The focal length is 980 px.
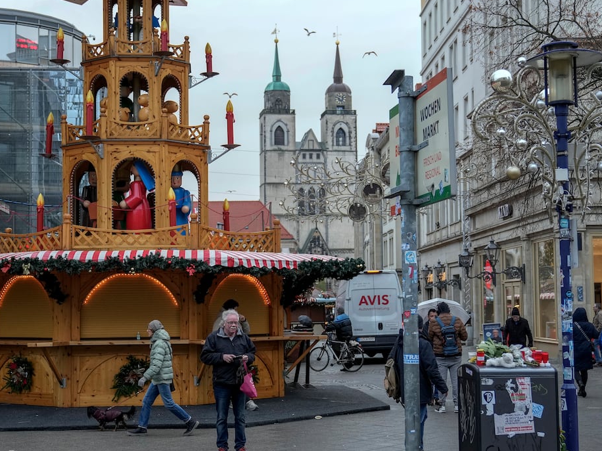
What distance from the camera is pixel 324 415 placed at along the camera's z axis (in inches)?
625

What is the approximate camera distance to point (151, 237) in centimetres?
1681

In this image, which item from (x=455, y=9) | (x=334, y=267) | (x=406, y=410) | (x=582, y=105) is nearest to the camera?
(x=406, y=410)

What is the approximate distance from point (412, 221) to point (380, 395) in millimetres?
11836

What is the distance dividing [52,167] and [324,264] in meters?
42.4

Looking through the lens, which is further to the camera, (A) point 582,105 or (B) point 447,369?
(A) point 582,105

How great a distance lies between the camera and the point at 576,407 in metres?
8.82

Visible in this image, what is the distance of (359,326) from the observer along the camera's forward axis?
30579 millimetres

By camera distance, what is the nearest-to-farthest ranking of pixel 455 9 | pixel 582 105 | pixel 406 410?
pixel 406 410, pixel 582 105, pixel 455 9

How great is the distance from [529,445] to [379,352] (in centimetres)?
2318

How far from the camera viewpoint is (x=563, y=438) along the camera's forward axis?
29.7ft

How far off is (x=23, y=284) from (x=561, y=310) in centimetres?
1083

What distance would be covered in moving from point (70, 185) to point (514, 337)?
9394 millimetres

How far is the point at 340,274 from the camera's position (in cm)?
1768

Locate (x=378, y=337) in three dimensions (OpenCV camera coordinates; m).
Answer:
(2.43, 3.49, 30.51)

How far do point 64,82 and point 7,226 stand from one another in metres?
8.93

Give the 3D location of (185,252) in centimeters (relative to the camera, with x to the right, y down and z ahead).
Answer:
(-188, 44, 1579)

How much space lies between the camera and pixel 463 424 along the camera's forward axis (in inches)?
331

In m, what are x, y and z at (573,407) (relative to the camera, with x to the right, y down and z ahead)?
(2.47, 1.65, 8.91)

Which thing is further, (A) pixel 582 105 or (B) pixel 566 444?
(A) pixel 582 105

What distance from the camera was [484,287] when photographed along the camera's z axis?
45887 millimetres

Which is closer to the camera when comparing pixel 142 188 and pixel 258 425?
pixel 258 425

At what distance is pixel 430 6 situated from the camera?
56618 mm
